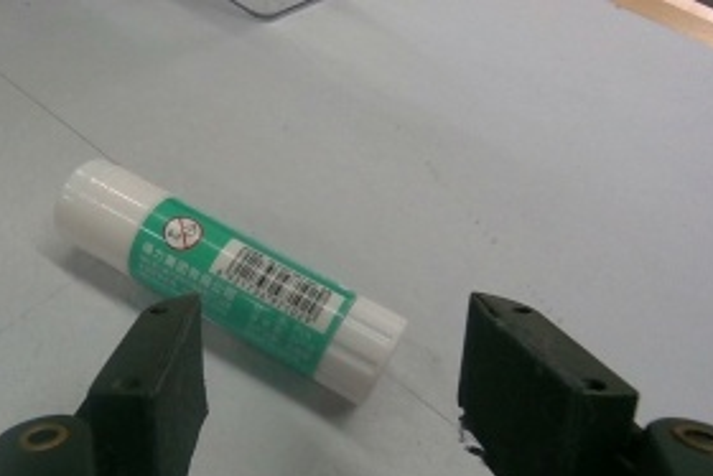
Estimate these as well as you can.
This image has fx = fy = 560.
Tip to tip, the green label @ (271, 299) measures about 2 in.
